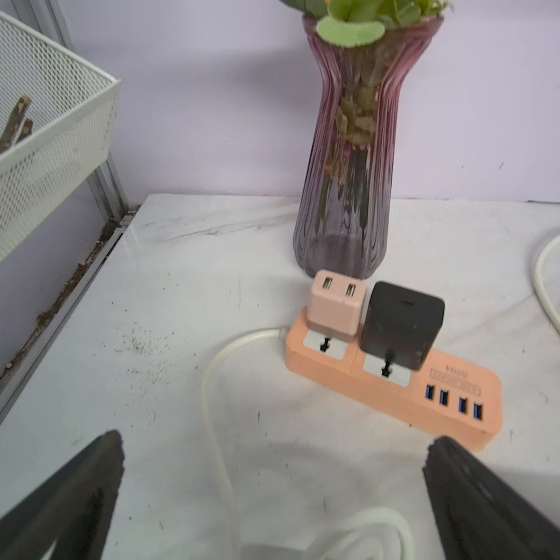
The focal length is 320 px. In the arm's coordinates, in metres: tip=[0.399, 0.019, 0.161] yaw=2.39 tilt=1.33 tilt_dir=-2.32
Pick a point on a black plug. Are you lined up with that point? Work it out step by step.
Black plug: at (403, 319)
Where the gripper would land if lowered straight down: (282, 558)
Gap right in the image ≈ 0.081 m
Gap up in the image ≈ 0.101 m
Image right, in the arm's axes = (cos(yaw), sin(yaw)) = (cos(2.39), sin(2.39)) = (-0.731, 0.683)
Image up, in the arm's axes = (-sin(yaw), cos(yaw)) = (-0.683, -0.731)
Move = gap right × image right + gap up × image up = 0.081 × (-0.731, 0.683) + 0.101 × (-0.683, -0.731) = (-0.128, -0.019) m
New position = tip + move = (0.399, 0.019) + (-0.128, -0.019) = (0.271, 0.000) m
Length of the move = √((-0.128)² + (-0.019)²) = 0.129 m
Lined up (within 0.02 m)? 0.129 ≥ 0.02, so no
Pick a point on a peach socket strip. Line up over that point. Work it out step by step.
Peach socket strip: at (464, 412)
Where the gripper would land if lowered straight down: (282, 558)
Gap right in the image ≈ 0.126 m
Gap up in the image ≈ 0.067 m
Image right, in the arm's axes = (cos(yaw), sin(yaw)) = (cos(2.39), sin(2.39)) = (-0.731, 0.683)
Image up, in the arm's axes = (-sin(yaw), cos(yaw)) = (-0.683, -0.731)
Move = gap right × image right + gap up × image up = 0.126 × (-0.731, 0.683) + 0.067 × (-0.683, -0.731) = (-0.138, 0.037) m
New position = tip + move = (0.399, 0.019) + (-0.138, 0.037) = (0.261, 0.056) m
Length of the move = √((-0.138)² + 0.037²) = 0.143 m
Lined up to begin with (within 0.02 m)? 0.143 ≥ 0.02, so no
